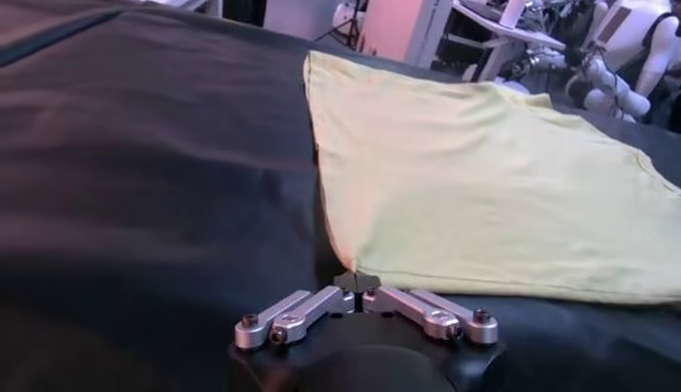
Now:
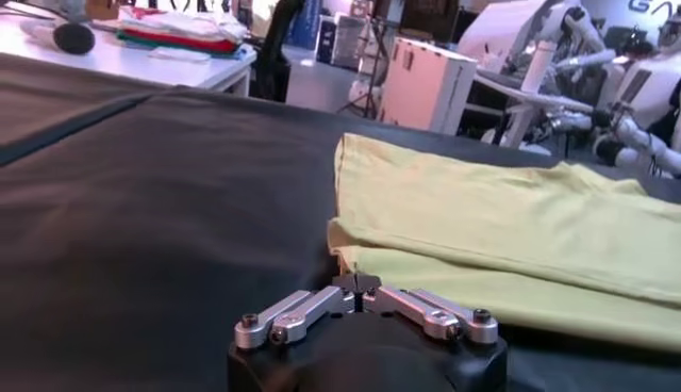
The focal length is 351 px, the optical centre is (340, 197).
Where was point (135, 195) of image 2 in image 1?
[116, 103]
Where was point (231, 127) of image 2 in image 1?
[201, 47]
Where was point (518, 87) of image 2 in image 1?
[497, 20]
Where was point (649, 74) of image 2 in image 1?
[629, 12]
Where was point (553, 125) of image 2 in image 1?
[532, 62]
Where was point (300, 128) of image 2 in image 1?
[268, 51]
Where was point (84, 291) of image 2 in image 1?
[84, 171]
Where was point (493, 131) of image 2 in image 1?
[475, 66]
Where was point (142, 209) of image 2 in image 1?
[123, 115]
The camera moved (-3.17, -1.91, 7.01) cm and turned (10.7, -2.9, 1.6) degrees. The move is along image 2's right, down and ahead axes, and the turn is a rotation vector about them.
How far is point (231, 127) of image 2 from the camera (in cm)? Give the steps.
Match in image 1: (201, 47)
Lens distortion: small
With the camera's turn undone = (201, 47) rotated by (-10.7, 2.9, -1.6) degrees = (225, 125)
Parallax in x = 225 − 231 = -6 px, too small to triangulate
Estimated depth ≈ 48.0 cm
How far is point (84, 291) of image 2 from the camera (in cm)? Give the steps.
Match in image 1: (84, 171)
Lens distortion: small
With the camera's turn undone = (84, 171) rotated by (-10.7, 2.9, -1.6) degrees = (109, 243)
Parallax in y = 243 − 291 = -48 px
Pixels from centre = 243 − 197 = 46 px
Depth = (focal length × move down − pixels from centre × move ahead) / parallax = (351 × (-1.91) − 46 × 7.01) / (-48) = (-670.41 − 322.46) / (-48) = -992.87 / (-48) = 20.7 cm
